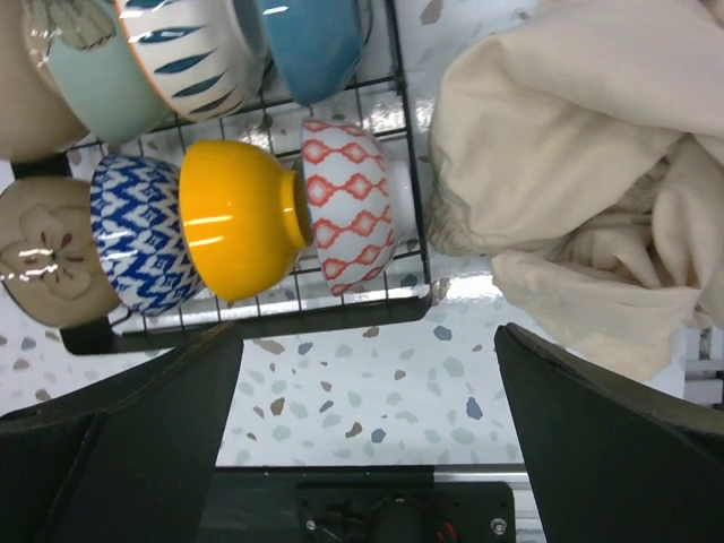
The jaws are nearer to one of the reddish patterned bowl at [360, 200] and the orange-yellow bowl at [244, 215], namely the reddish patterned bowl.
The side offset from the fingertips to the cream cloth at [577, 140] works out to 123 millimetres to the right.
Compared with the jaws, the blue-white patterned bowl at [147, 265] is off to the left.
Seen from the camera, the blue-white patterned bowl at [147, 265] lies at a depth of 272 millimetres.
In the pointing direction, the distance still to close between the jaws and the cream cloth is 148 millimetres.
